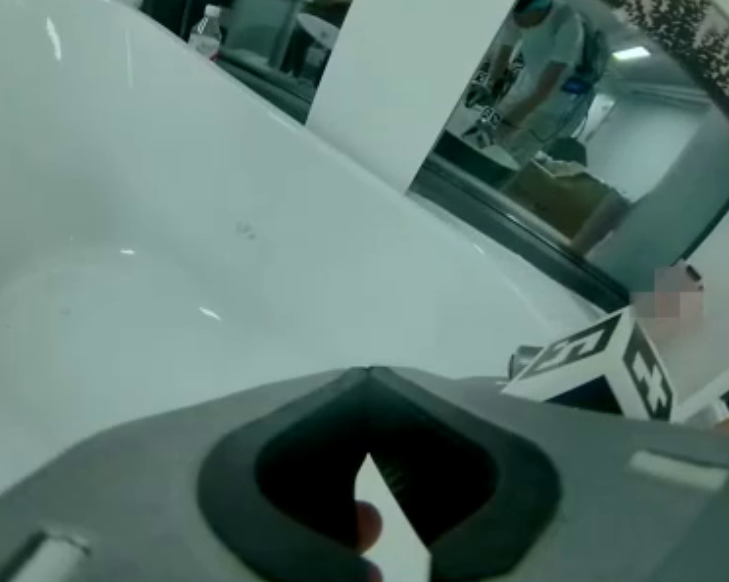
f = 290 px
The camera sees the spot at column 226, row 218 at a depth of 51.2 cm.
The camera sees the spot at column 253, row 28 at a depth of 99.4 cm.
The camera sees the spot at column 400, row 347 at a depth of 55.2 cm.
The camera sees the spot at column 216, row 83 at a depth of 38.4 cm.
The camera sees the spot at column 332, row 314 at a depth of 56.5 cm.
